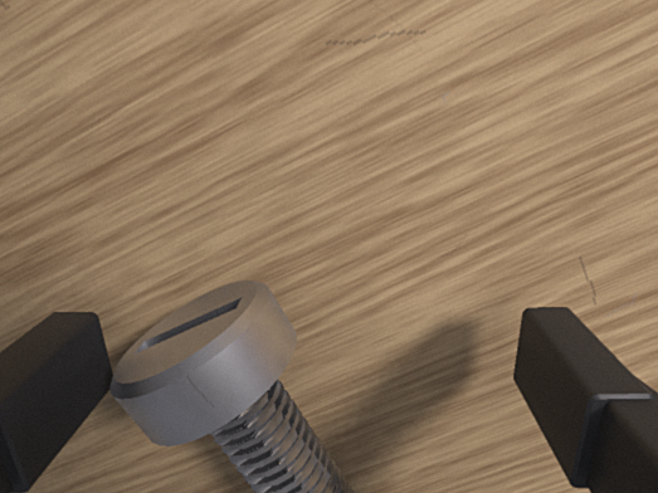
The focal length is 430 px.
Question: What's the distance to the bolt near x=222, y=386 from the camera position?
A) 0.210 metres
B) 0.081 metres
C) 0.131 metres
Answer: B) 0.081 metres

Question: What's the distance to the spot at x=293, y=374 from the camera position?
A) 0.039 metres
B) 0.123 metres
C) 0.069 metres
D) 0.022 metres
Answer: B) 0.123 metres

Question: What's the distance to the spot at x=49, y=218 from the camera position?
A) 0.072 metres
B) 0.109 metres
Answer: B) 0.109 metres

Question: What's the distance to the spot at x=103, y=313 from the camera position?
A) 0.171 metres
B) 0.118 metres
Answer: B) 0.118 metres

Question: What's the distance to the spot at x=429, y=298 from the camera position?
A) 0.112 metres
B) 0.067 metres
Answer: A) 0.112 metres

Question: What's the distance to the spot at x=166, y=101 from the camera position?
A) 0.054 metres
B) 0.177 metres
C) 0.098 metres
Answer: C) 0.098 metres

Question: Estimate how far from the lens the spot at x=374, y=277 is.
A) 0.111 metres
B) 0.032 metres
C) 0.206 metres
D) 0.060 metres
Answer: A) 0.111 metres

Question: How far from the camera would you say the spot at x=281, y=262 is?
A) 0.058 metres
B) 0.111 metres
C) 0.030 metres
D) 0.211 metres
Answer: B) 0.111 metres

